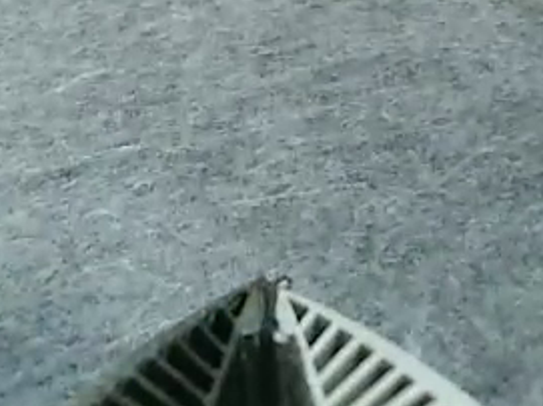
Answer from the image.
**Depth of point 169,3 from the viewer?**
Measured from the camera, point 169,3 is 0.25 meters away.

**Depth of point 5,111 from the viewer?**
Measured from the camera, point 5,111 is 0.23 meters away.

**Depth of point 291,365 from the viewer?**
Measured from the camera, point 291,365 is 0.12 meters away.

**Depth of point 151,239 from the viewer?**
Measured from the camera, point 151,239 is 0.21 meters away.

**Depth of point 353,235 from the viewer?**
Measured from the camera, point 353,235 is 0.21 meters away.

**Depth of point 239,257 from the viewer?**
Measured from the camera, point 239,257 is 0.21 meters away.

